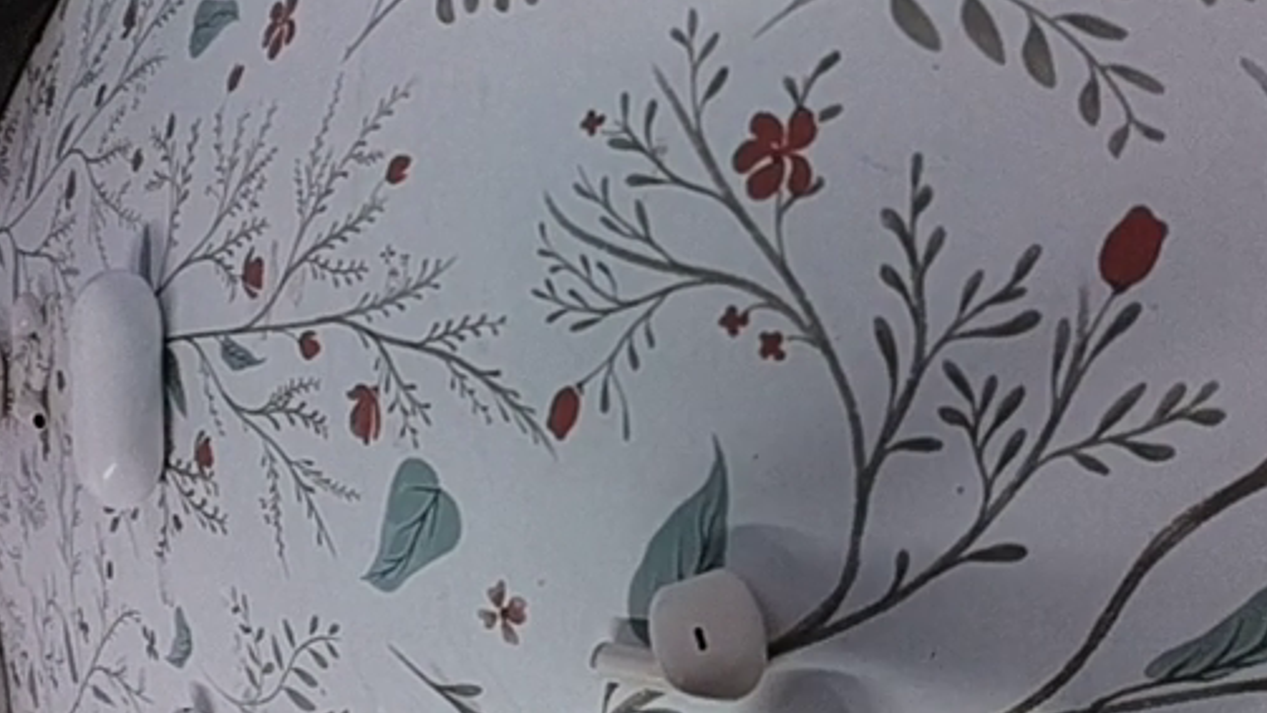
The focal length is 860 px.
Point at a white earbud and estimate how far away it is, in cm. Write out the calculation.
Pixel: (711, 643)
Edge pixels: (680, 583), (680, 689)
Span in pixels = 689 − 583 = 106 px
True span ≈ 1.4 cm
Depth = focal length × true span ÷ span in pixels = 860 × 1.4 ÷ 106 = 11.4 cm
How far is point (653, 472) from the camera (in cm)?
12.2
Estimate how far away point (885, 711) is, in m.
0.106
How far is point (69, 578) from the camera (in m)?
0.262
